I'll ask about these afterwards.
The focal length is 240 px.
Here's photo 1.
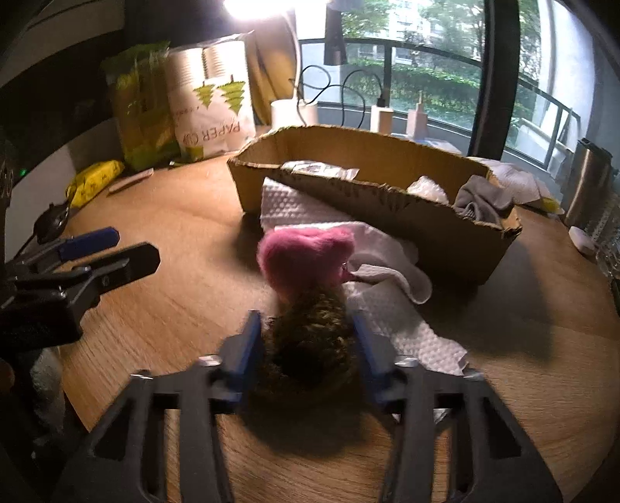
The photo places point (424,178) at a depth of 20 cm.
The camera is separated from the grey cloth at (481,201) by 18 cm.
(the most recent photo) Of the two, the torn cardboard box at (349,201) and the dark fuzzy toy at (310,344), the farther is the torn cardboard box.
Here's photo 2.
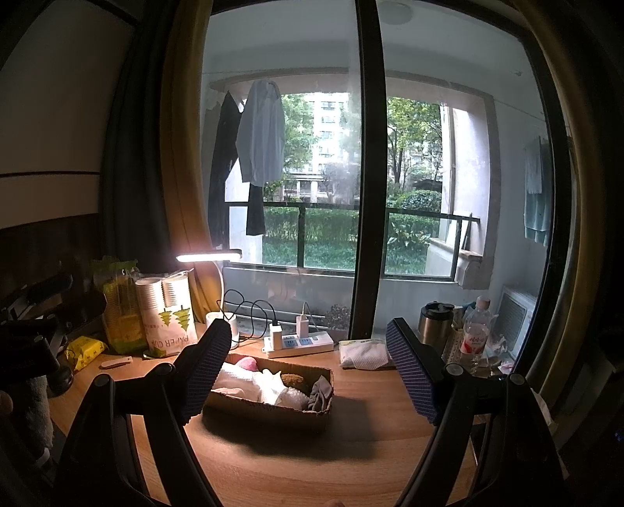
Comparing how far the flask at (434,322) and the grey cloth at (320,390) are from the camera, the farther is the flask.
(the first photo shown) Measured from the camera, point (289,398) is 11 cm away.
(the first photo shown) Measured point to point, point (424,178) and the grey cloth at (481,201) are 6 cm apart.
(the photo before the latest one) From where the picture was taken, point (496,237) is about 13 cm away.
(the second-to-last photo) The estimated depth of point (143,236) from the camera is 23 cm.
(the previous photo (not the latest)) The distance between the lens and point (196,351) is 14 cm.
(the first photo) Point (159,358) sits 14 cm from the camera.
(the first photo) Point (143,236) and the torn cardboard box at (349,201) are 23 cm apart.
